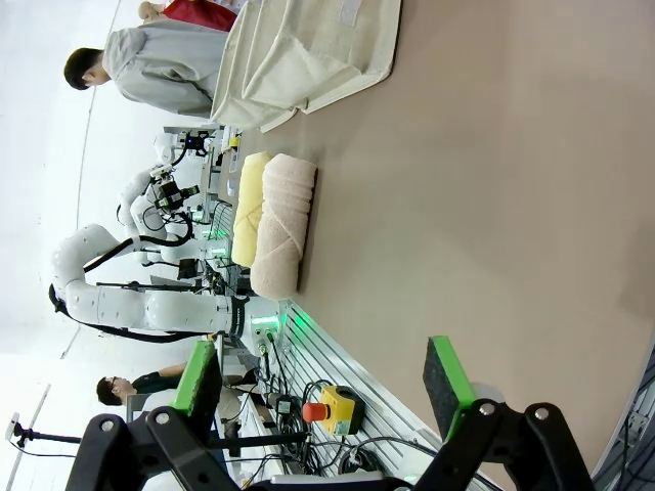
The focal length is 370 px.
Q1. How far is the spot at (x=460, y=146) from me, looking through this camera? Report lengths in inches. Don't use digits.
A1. eleven inches

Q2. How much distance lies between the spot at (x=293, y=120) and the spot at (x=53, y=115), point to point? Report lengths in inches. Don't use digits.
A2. two hundred thirteen inches

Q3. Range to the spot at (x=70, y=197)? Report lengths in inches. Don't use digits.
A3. one hundred sixty-nine inches

